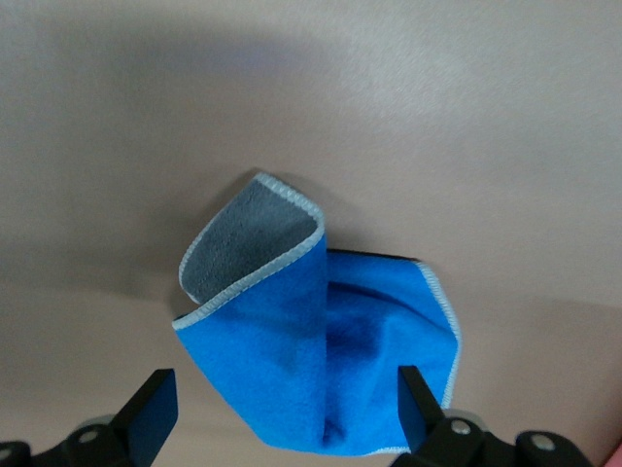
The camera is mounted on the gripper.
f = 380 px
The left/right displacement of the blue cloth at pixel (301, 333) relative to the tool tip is 0.006 meters right.
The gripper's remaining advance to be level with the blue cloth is 0.013 meters.
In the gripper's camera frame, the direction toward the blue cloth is up.
